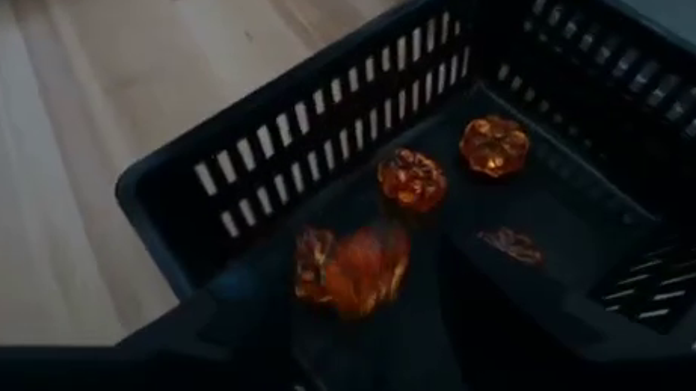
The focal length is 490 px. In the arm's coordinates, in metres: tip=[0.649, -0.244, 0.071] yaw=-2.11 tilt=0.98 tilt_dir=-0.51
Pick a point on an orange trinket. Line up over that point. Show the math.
Orange trinket: pixel (351, 270)
Spot straight below the gripper: (362, 304)
Offset right in the image ≈ -0.004 m
Offset up in the image ≈ 0.008 m
Image right, in the arm's axes = (cos(yaw), sin(yaw)) = (cos(-2.11), sin(-2.11)) = (-0.513, -0.858)
Image up, in the arm's axes = (-sin(yaw), cos(yaw)) = (0.858, -0.513)
Move = offset right × image right + offset up × image up = -0.004 × (-0.513, -0.858) + 0.008 × (0.858, -0.513) = (0.009, -0.001) m
Target = tip + move = (0.649, -0.244) + (0.009, -0.001) = (0.658, -0.245) m
Distance to move = √(0.009² + (-0.001)²) = 0.009 m
Lined up before moving (within 0.02 m)? 0.009 < 0.02, so yes
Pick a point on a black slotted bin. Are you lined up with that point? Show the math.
Black slotted bin: pixel (283, 147)
Spot straight below the gripper: (362, 304)
Offset right in the image ≈ -0.023 m
Offset up in the image ≈ 0.042 m
Image right, in the arm's axes = (cos(yaw), sin(yaw)) = (cos(-2.11), sin(-2.11)) = (-0.513, -0.858)
Image up, in the arm's axes = (-sin(yaw), cos(yaw)) = (0.858, -0.513)
Move = offset right × image right + offset up × image up = -0.023 × (-0.513, -0.858) + 0.042 × (0.858, -0.513) = (0.048, -0.002) m
Target = tip + move = (0.649, -0.244) + (0.048, -0.002) = (0.697, -0.246) m
Distance to move = √(0.048² + (-0.002)²) = 0.048 m
Lined up (within 0.02 m)? 0.048 ≥ 0.02, so no
